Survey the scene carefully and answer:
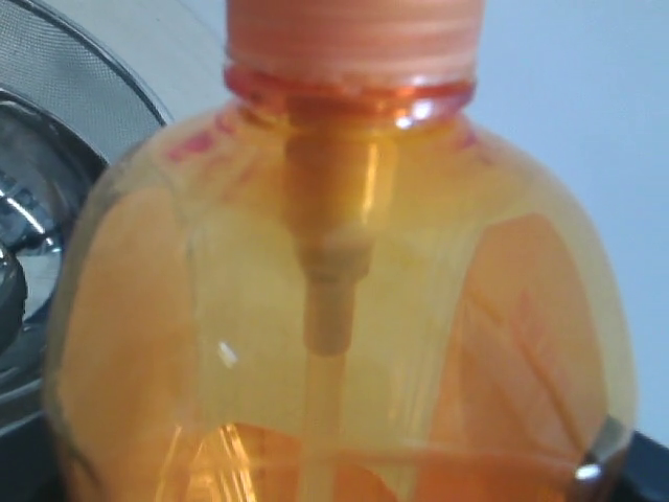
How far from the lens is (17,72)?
0.25 meters

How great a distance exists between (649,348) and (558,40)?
11.30 inches

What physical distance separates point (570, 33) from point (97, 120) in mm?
335

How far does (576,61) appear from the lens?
396mm

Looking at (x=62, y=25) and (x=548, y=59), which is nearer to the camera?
(x=62, y=25)

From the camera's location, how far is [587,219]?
1.450 ft

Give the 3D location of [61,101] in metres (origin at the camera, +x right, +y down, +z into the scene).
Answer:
(-0.132, -0.062, 0.253)

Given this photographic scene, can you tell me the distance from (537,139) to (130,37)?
1.114ft

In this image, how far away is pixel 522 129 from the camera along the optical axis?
43.3cm

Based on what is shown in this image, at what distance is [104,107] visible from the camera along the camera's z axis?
0.846 feet

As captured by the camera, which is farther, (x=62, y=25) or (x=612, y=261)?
(x=612, y=261)

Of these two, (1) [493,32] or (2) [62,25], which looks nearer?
(2) [62,25]

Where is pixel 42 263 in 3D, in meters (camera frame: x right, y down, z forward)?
(-0.109, 0.013, 0.196)

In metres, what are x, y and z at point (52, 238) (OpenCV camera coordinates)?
(-0.106, 0.004, 0.197)

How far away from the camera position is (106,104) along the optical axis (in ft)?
0.85

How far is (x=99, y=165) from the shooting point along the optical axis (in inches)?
8.50

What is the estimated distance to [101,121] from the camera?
0.26 metres

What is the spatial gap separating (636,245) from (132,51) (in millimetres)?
437

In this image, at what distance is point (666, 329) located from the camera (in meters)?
0.46

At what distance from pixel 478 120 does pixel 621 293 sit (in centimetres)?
19.9

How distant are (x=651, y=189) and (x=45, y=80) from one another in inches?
16.79
